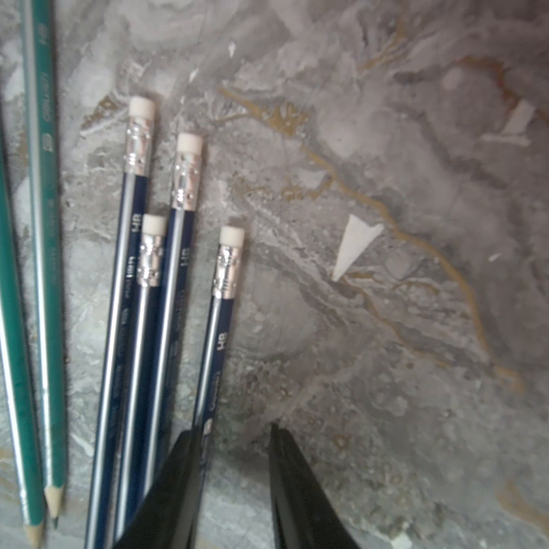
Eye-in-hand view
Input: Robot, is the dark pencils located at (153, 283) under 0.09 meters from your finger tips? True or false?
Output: true
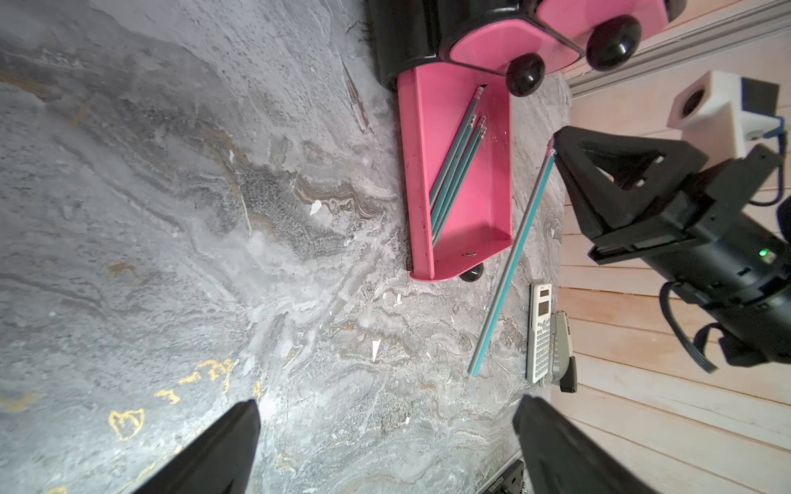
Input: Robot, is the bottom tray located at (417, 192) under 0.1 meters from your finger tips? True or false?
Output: false
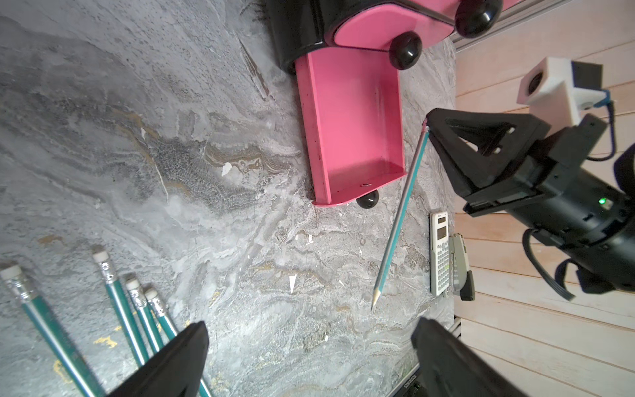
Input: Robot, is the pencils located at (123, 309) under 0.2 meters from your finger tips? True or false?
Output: true
